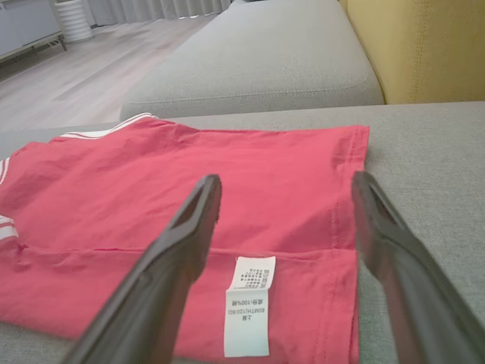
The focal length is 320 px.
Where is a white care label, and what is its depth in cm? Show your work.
Pixel: (247, 293)
Edges: (225, 305), (268, 308)
Size in pixels = sqrt((268 - 225)**2 + (308 - 305)**2) = 43 px
True size ~ 2.6 cm
Depth = focal length * true size / size in pixels = 320 * 2.6 / 43 = 19.3 cm
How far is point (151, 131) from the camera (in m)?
0.378
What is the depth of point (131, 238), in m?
0.259
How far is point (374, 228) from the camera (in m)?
0.085
